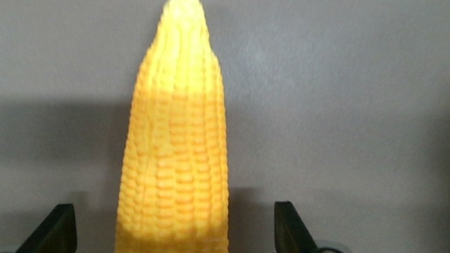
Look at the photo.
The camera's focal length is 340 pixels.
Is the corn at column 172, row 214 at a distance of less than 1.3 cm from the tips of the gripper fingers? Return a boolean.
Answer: false
